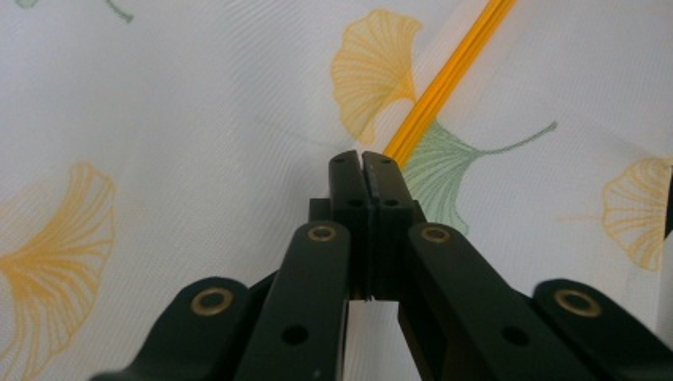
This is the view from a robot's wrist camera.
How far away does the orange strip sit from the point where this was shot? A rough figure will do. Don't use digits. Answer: Fourteen centimetres
